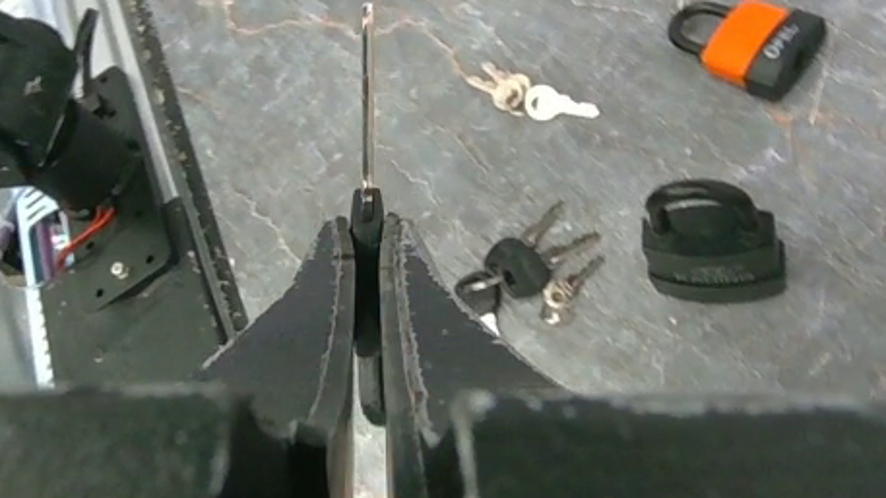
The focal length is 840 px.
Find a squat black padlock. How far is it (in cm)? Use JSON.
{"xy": [714, 243], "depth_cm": 33.9}
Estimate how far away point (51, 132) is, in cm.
49.9
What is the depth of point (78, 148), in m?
0.533
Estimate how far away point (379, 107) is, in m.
0.521
